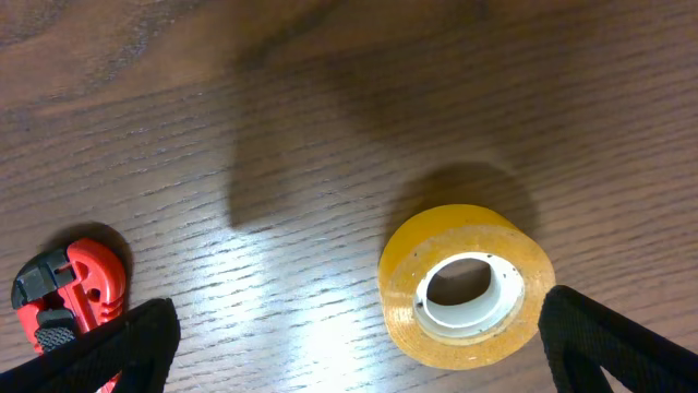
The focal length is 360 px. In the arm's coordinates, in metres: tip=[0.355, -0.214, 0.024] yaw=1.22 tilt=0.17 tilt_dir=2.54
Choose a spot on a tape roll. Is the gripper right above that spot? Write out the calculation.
Tape roll: at (461, 336)
Where the gripper would land: (341, 265)
Error right in the image ≈ 0.041 m
Error up in the image ≈ -0.020 m
Image right, in the arm's axes = (cos(yaw), sin(yaw)) = (cos(1.22), sin(1.22)) = (0.344, 0.939)
Image up, in the arm's axes = (-sin(yaw), cos(yaw)) = (-0.939, 0.344)
Move = error right · image right + error up · image up = 0.041 · (0.344, 0.939) + (-0.020) · (-0.939, 0.344) = (0.033, 0.032) m
Goal = tip + move = (0.355, -0.214) + (0.033, 0.032) = (0.388, -0.182) m
Distance to move = √(0.033² + 0.032²) = 0.046 m
Lined up (within 0.02 m)? 0.046 ≥ 0.02, so no
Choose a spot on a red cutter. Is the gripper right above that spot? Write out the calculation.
Red cutter: at (69, 287)
Where the gripper would land: (341, 265)
Error right in the image ≈ -0.094 m
Error up in the image ≈ -0.003 m
Image right, in the arm's axes = (cos(yaw), sin(yaw)) = (cos(1.22), sin(1.22)) = (0.344, 0.939)
Image up, in the arm's axes = (-sin(yaw), cos(yaw)) = (-0.939, 0.344)
Move = error right · image right + error up · image up = -0.094 · (0.344, 0.939) + (-0.003) · (-0.939, 0.344) = (-0.030, -0.089) m
Goal = tip + move = (0.355, -0.214) + (-0.030, -0.089) = (0.325, -0.303) m
Distance to move = √((-0.030)² + (-0.089)²) = 0.094 m
Lined up (within 0.02 m)? 0.094 ≥ 0.02, so no
